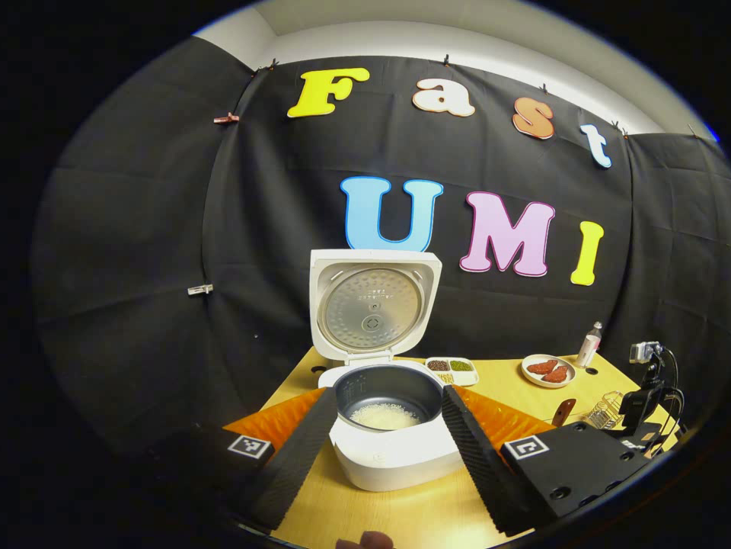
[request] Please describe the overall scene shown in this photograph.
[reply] A white rice cooker with its lid raised stands on a light wooden table, between the orange and black jaws of a gripper. Behind it, a black curtain displays large colourful letters spelling "Fast UMI". Further along the table are a divided tray of food, a plate of reddish-brown food, a bottle and some black equipment.
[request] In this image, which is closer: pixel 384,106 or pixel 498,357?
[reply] pixel 384,106
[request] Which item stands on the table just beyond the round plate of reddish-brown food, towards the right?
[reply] A bottle with a light-coloured cap
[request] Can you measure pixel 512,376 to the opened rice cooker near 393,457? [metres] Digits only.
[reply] 0.604
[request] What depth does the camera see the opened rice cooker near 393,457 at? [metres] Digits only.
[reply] 0.211
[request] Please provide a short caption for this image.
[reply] Gripper facing an open rice cooker on a table
